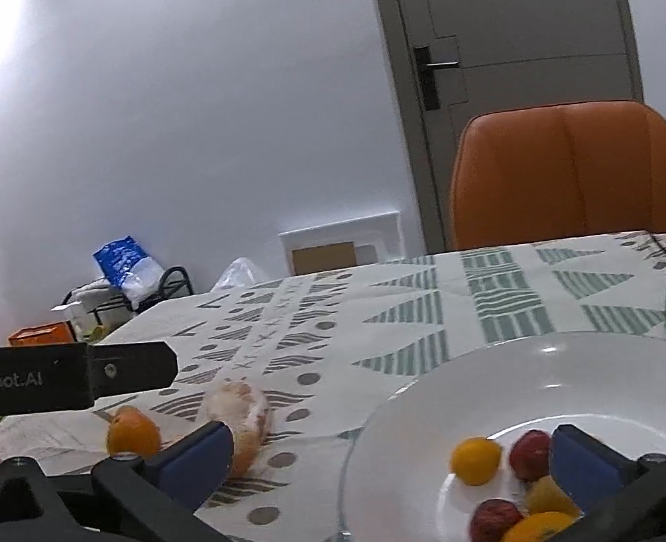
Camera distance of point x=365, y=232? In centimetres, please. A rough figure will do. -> 179 centimetres
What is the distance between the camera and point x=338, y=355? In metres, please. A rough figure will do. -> 0.39 metres
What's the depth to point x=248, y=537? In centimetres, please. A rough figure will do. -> 22 centimetres
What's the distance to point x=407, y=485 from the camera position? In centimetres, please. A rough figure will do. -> 21 centimetres
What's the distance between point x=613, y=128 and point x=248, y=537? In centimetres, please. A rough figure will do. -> 82 centimetres
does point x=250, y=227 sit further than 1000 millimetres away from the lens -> yes
